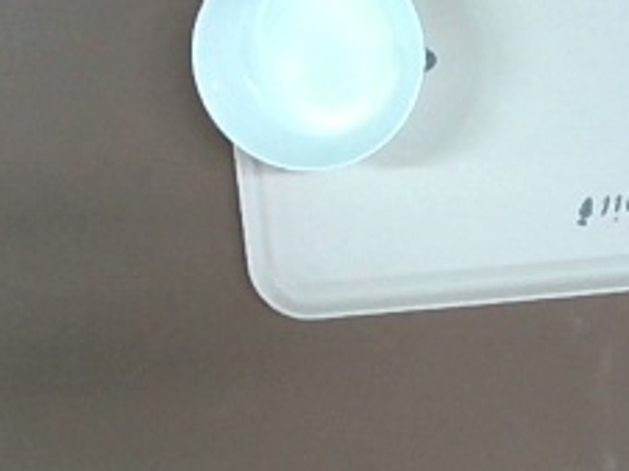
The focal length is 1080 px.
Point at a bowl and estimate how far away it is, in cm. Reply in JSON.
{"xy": [307, 34], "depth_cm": 58.5}
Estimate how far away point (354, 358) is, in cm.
62.3
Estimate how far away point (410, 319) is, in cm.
62.0
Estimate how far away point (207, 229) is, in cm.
61.6
